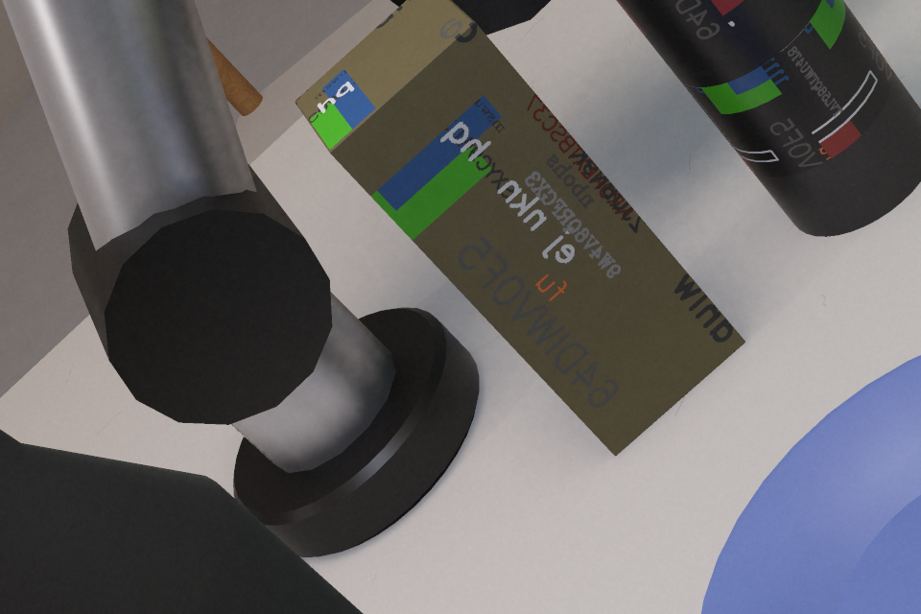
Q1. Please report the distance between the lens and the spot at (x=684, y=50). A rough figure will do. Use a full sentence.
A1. The spot at (x=684, y=50) sits 81 centimeters from the camera.

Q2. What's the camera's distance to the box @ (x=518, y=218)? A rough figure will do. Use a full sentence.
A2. The distance from the camera to the box @ (x=518, y=218) is 80 centimeters.

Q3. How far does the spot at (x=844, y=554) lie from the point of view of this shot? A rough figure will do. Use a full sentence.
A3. Measured from the camera, the spot at (x=844, y=554) is 72 centimeters away.

